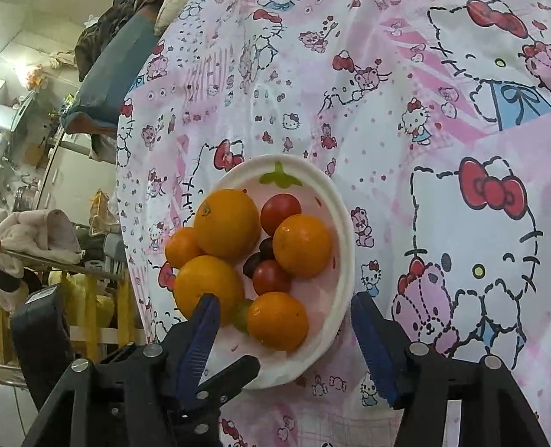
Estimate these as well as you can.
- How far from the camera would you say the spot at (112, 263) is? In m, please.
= 1.783
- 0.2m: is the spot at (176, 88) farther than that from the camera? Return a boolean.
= True
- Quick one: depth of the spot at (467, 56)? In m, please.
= 0.132
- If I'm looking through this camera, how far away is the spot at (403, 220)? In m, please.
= 0.150
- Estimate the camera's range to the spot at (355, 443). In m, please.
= 0.133
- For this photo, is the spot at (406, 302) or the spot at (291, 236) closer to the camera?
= spot at (406, 302)
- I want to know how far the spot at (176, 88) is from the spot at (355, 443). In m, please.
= 0.520
